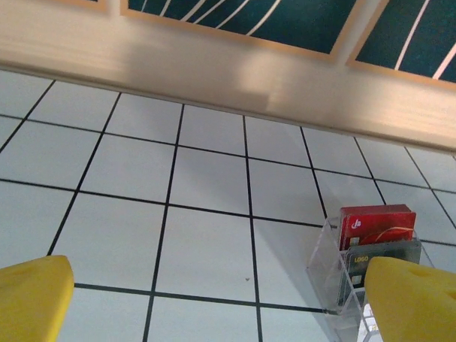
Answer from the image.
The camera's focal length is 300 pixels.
What's the depth of the red card at pixel (x=377, y=223) in this frame?
(1) 0.473 metres
(2) 0.290 metres
Answer: (2) 0.290 metres
Is the red card at pixel (x=377, y=223) to your left, gripper-wise?
(1) No
(2) Yes
Answer: (1) No
How far forward, along the gripper's axis, is the grey card at pixel (x=359, y=267) from the tips of the jaws?
(1) 0.133 metres
(2) 0.063 metres
Answer: (1) 0.133 metres
How much do the fingers need to go left or right to get in line with the grey card at pixel (x=359, y=267)?
(1) left: 0.132 metres
(2) right: 0.132 metres
Answer: (2) right: 0.132 metres
